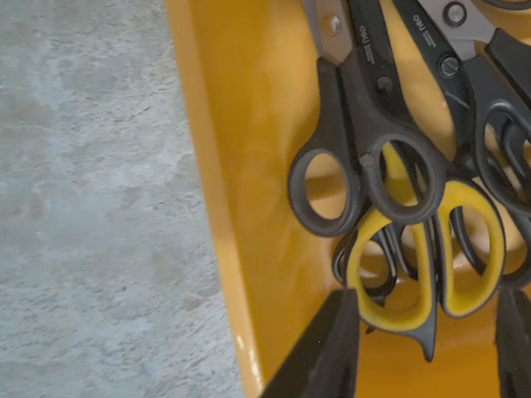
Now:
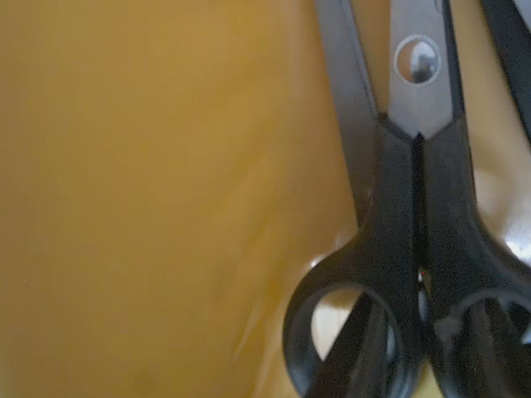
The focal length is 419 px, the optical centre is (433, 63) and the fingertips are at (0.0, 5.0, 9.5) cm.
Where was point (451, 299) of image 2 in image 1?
[367, 145]
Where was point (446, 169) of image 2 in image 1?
[352, 74]
